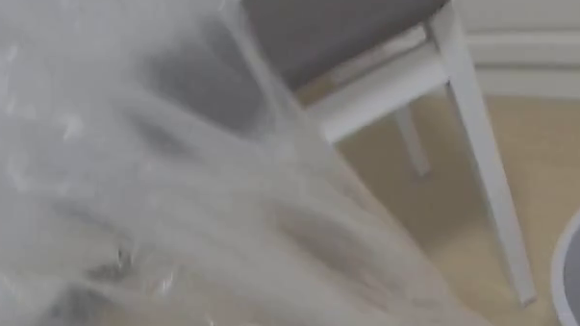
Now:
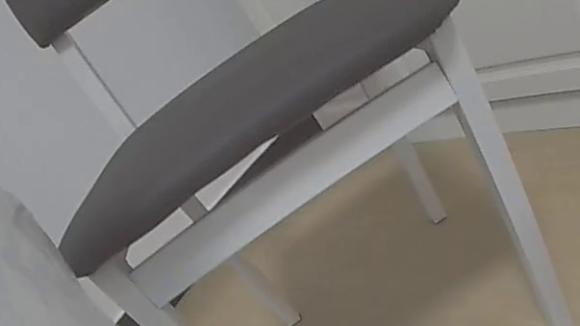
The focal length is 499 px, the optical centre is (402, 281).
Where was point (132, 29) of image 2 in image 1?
out of view
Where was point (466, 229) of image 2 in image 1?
[448, 188]
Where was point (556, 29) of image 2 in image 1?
[560, 4]
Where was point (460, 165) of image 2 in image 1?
[448, 127]
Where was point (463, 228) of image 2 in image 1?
[445, 186]
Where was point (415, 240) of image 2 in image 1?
[398, 193]
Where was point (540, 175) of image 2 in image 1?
[526, 144]
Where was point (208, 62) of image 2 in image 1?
out of view
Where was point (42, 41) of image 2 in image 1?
out of view
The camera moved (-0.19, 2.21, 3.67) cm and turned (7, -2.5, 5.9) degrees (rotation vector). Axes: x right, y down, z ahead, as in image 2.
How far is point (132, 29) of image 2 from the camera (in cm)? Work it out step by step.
In image 1: out of view, so can't triangulate
Estimated depth ≈ 103.0 cm
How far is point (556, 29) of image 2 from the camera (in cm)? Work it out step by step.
In image 1: (560, 4)
Lens distortion: too large to triangulate
Estimated depth ≈ 76.8 cm
